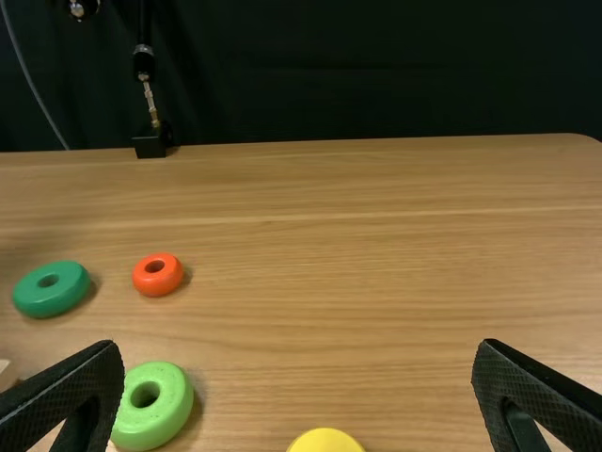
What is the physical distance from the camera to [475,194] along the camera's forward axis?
44.4 cm

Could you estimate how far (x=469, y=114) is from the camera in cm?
65.4

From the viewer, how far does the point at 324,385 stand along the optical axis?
24.4cm

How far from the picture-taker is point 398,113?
2.167 feet

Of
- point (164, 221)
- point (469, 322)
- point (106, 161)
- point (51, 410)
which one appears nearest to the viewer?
point (51, 410)

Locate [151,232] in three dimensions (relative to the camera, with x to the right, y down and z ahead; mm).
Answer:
(-159, 5, 406)

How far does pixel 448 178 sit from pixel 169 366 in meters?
0.404

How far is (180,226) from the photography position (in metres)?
0.412

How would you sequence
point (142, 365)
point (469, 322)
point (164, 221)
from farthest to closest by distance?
1. point (164, 221)
2. point (469, 322)
3. point (142, 365)

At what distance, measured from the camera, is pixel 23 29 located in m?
0.602

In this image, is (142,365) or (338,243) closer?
(142,365)

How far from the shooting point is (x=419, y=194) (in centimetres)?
45.0

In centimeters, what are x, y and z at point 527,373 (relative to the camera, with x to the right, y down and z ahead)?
(4.6, 2.9, 7.2)

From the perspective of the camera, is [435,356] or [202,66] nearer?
[435,356]

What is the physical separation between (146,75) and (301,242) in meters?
0.380

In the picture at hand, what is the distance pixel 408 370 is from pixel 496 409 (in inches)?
7.09

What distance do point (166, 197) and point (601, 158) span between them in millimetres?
607

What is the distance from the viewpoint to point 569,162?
0.506 m

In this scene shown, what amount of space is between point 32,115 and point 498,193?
2.623 feet

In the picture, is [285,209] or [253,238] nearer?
[253,238]

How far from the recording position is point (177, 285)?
323mm

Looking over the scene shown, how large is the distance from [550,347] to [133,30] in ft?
2.290

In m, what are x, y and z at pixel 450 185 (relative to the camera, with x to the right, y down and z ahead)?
(0.198, -0.055, 0.465)
